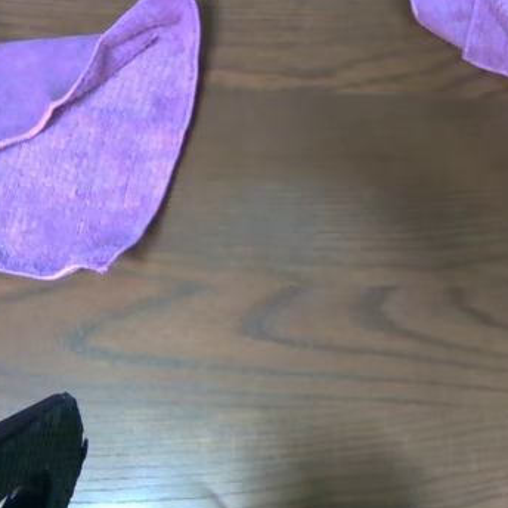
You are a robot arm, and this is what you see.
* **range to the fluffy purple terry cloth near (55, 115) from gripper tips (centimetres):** 41.8
